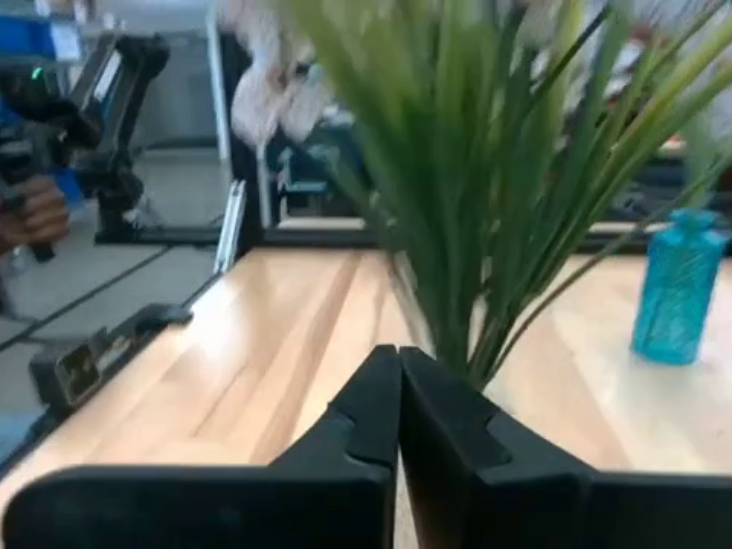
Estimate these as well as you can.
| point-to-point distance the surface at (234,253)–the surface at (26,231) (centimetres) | 26.3 |
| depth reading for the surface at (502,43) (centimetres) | 12.4 |
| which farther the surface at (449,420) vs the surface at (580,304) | surface at (580,304) |
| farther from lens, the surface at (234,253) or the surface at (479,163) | surface at (234,253) |
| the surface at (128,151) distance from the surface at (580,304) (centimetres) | 73.3 |
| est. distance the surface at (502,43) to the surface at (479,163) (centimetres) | 3.0 |
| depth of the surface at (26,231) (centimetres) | 60.1 |
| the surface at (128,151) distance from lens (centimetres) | 81.8 |
